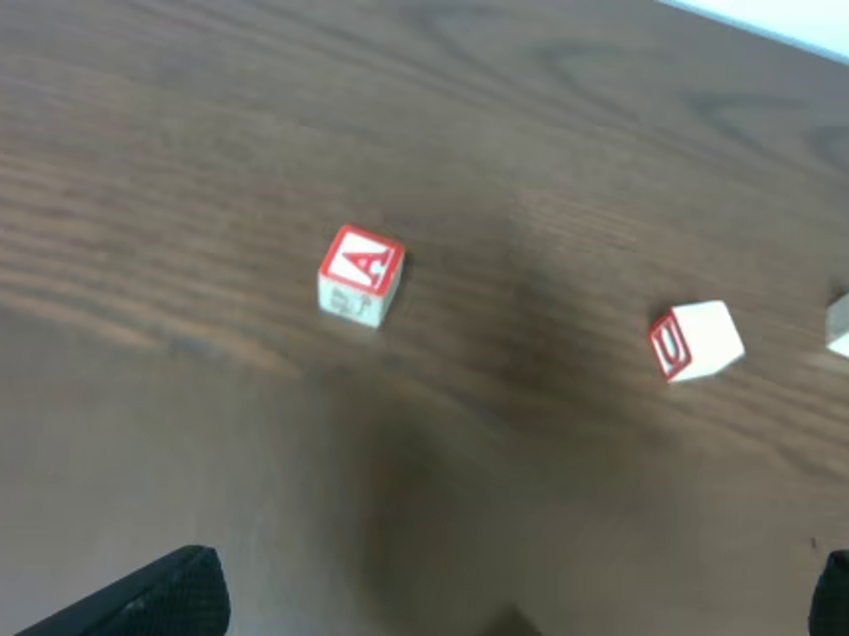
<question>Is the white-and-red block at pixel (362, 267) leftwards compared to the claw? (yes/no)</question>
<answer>Yes</answer>
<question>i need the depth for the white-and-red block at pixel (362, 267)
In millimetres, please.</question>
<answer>280 mm</answer>
